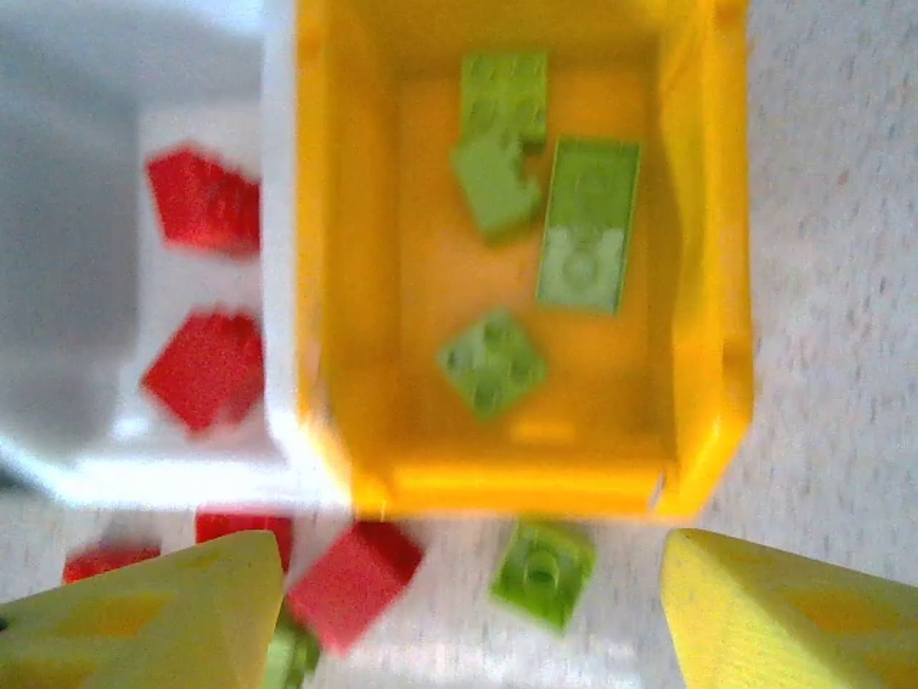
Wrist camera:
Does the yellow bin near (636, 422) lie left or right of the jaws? right
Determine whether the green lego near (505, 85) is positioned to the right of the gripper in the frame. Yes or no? yes
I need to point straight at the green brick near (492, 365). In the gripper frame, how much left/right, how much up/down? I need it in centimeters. right: 1.0 centimeters and down: 2.4 centimeters
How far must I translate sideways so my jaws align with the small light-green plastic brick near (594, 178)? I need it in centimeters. right: 4.8 centimeters
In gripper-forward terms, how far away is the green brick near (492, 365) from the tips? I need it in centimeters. 11.4 centimeters
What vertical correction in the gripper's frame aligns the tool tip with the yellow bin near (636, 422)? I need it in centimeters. down: 4.9 centimeters
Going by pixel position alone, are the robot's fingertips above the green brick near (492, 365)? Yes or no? no
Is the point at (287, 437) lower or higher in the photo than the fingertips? higher
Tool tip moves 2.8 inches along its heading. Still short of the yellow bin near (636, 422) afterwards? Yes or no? yes
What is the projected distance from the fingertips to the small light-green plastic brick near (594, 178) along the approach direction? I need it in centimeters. 14.9 centimeters
